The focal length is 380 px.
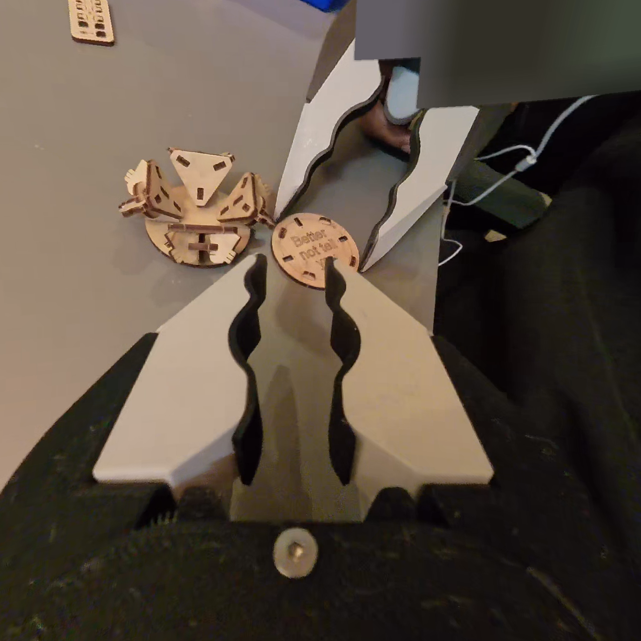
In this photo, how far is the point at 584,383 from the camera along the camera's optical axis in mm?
178

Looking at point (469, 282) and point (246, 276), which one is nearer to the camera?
point (246, 276)

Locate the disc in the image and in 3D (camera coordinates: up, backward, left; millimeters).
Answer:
(310, 244), at (45, -216, 7)

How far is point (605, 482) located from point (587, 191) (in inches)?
6.56

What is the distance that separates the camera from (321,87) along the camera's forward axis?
0.621ft

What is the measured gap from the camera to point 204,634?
4.5 centimetres

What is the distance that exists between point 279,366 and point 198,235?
77 mm

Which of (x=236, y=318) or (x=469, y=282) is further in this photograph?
(x=469, y=282)

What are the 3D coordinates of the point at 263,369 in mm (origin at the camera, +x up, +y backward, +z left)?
(-22, -175, 27)

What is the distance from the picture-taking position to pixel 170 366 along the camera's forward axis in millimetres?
84

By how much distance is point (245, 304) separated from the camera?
0.104 metres

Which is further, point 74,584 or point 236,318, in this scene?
point 236,318

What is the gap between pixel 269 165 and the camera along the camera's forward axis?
23.6 centimetres

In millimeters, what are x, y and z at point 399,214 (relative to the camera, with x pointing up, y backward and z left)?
(58, -201, -41)

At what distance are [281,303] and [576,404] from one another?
0.143 metres

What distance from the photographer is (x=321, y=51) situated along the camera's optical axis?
0.186 metres

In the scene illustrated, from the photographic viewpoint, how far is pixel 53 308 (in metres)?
0.153

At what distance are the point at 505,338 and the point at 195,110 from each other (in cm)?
23.7
